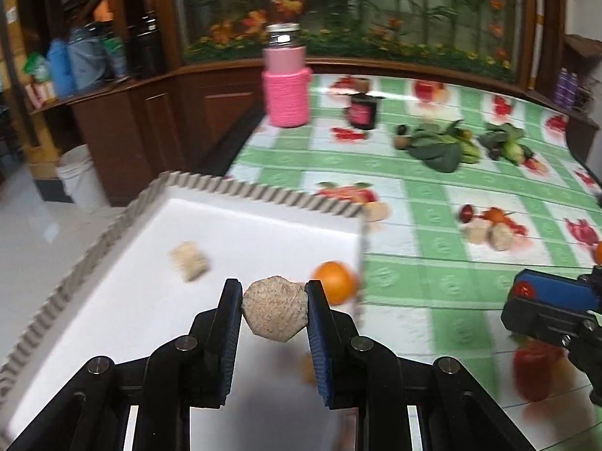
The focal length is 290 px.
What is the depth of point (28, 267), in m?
1.296
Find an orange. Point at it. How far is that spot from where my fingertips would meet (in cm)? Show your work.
Where the fingertips would meet: pixel (271, 296), depth ≈ 13.1 cm
Orange: pixel (339, 283), depth ≈ 21.2 cm
Forward = object depth - fingertip depth = 21.2 - 13.1 = 8.1 cm
Right of the fingertips ≈ 5.1 cm
Down from the fingertips ≈ 1.3 cm
Total distance = sqrt(forward^2 + right^2 + down^2) = sqrt(8.1^2 + 5.1^2 + 1.3^2) = 9.7 cm
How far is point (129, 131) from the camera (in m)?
1.310
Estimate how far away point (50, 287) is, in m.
1.194
